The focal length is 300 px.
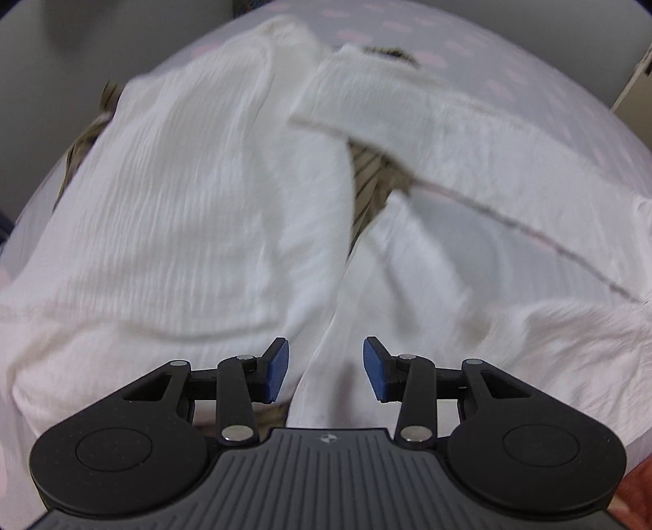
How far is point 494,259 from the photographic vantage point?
27.1 cm

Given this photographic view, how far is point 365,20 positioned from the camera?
0.538 m

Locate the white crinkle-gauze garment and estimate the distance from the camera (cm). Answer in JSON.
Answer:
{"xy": [195, 212], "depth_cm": 18.7}

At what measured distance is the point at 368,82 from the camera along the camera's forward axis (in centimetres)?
30.6

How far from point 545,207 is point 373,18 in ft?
2.033

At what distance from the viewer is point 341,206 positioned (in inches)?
8.79

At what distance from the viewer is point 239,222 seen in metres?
0.194

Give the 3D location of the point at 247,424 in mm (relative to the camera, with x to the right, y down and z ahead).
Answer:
(-19, 36, 62)

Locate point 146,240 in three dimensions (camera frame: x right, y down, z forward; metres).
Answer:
(-0.116, -0.019, 0.168)

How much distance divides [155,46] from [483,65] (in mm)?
1440

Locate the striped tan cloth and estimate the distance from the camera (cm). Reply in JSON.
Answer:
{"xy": [368, 183], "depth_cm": 24.3}

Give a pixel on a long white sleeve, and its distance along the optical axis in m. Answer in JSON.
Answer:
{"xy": [468, 135], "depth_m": 0.356}

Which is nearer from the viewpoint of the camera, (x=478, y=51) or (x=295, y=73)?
(x=295, y=73)

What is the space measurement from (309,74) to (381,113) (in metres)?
0.090

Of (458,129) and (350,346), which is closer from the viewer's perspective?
(350,346)

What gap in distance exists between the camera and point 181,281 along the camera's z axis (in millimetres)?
168

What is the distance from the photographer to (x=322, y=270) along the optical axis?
0.207 meters

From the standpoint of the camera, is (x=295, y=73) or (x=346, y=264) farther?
(x=295, y=73)

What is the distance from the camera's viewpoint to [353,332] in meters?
0.196

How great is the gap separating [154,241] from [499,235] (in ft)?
1.034
